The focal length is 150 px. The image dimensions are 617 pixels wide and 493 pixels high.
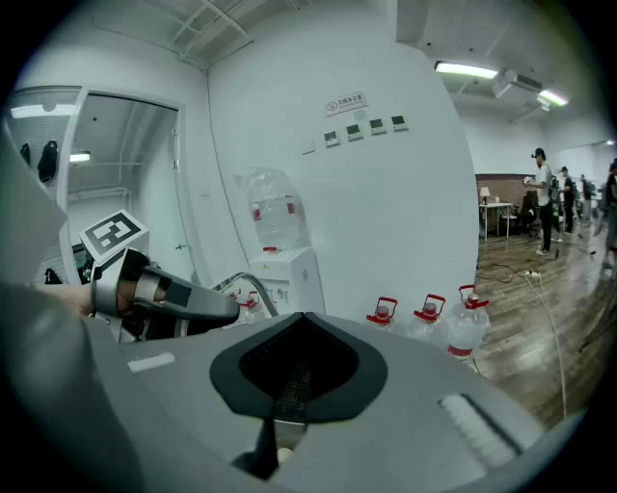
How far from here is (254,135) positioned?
84.6 cm

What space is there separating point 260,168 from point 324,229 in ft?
1.594

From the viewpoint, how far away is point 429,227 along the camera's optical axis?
642 millimetres

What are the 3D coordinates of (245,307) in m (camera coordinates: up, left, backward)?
(-0.426, 0.422, -0.881)

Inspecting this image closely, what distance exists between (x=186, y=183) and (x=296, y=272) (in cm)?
111.3

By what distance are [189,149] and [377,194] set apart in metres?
1.435

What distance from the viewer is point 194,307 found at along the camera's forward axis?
103 millimetres

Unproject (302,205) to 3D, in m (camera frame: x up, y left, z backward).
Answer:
(0.235, 0.040, -0.871)

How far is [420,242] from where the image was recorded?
0.677 metres

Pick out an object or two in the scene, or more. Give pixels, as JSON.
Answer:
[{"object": "handle", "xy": [252, 287]}]

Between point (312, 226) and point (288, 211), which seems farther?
point (312, 226)

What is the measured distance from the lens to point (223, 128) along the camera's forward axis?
0.918 metres

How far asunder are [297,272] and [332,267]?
29.0cm

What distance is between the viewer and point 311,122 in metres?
0.705

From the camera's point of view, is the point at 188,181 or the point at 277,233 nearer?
the point at 277,233

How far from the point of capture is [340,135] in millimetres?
678

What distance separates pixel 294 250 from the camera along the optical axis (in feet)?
2.580
